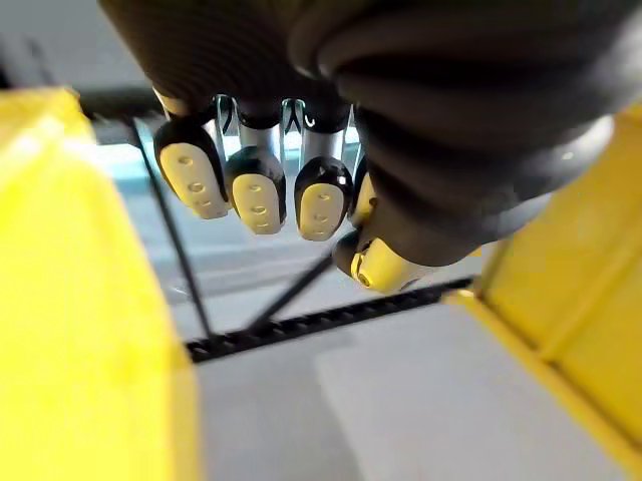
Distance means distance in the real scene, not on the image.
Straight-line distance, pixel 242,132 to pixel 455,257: 0.10 m.
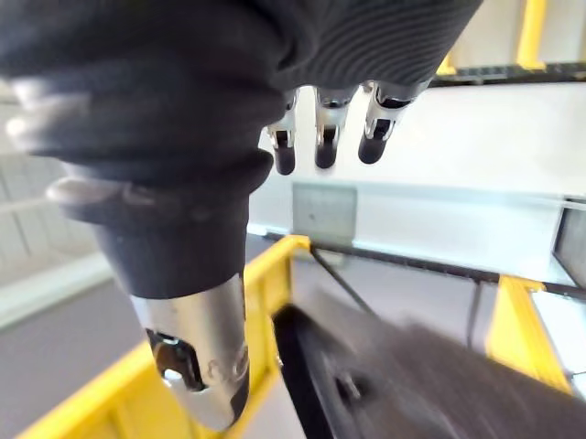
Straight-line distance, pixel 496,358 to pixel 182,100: 0.11 m.
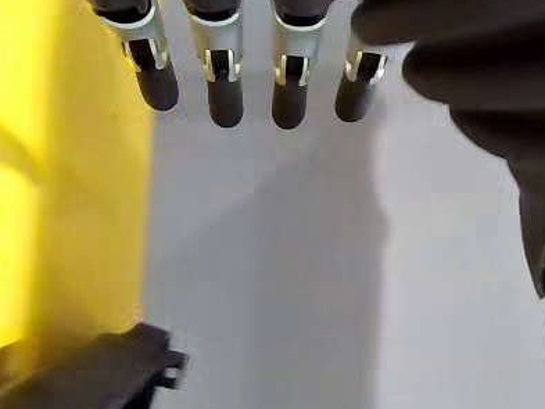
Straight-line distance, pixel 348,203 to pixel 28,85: 0.41 m.
